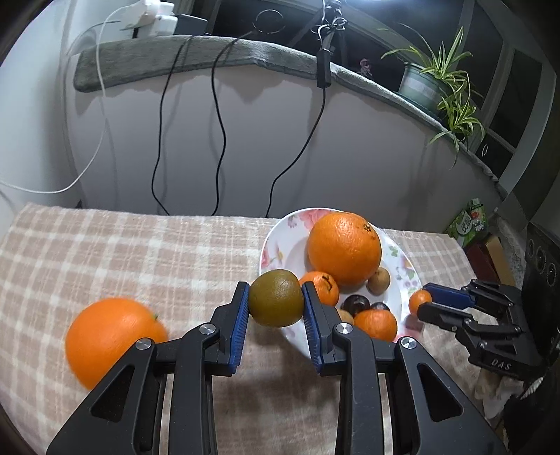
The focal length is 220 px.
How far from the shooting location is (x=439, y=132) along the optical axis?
354mm

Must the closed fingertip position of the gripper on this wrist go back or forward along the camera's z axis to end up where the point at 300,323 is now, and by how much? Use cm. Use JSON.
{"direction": "forward", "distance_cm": 2.0}

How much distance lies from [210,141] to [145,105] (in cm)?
13.6

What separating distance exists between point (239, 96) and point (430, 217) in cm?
68.7

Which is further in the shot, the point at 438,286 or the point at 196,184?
the point at 196,184

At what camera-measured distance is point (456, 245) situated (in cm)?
34.0

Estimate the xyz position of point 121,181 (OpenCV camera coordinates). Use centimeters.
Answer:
(-30.9, -10.2, 34.1)

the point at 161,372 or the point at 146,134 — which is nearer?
the point at 161,372

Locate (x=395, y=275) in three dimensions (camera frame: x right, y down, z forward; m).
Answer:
(0.134, 0.048, 0.211)

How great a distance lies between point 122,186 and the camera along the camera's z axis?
0.35 meters

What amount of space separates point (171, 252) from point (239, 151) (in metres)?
0.24

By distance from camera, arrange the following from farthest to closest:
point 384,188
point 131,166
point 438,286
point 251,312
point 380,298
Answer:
1. point 384,188
2. point 131,166
3. point 380,298
4. point 438,286
5. point 251,312

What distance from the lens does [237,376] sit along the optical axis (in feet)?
0.42

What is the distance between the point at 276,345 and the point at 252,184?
0.32 metres

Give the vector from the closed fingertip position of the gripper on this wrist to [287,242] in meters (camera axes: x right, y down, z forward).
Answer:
(0.011, -0.026, 0.068)

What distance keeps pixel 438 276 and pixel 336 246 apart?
23.8cm

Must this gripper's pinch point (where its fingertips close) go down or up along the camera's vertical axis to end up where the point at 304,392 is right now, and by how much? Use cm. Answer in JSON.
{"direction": "down", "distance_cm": 8.8}

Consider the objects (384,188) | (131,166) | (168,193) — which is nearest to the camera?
(131,166)

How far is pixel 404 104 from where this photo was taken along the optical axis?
30.8 cm

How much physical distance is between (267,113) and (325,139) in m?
0.12

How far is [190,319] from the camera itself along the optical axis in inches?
5.85

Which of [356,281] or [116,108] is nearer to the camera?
[356,281]

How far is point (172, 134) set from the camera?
1.006ft

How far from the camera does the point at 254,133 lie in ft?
1.11

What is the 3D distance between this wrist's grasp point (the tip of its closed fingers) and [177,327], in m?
0.09

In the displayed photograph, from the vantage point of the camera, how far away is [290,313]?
101mm

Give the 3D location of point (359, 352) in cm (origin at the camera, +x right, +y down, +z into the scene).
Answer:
(2.9, 4.2, 6.2)
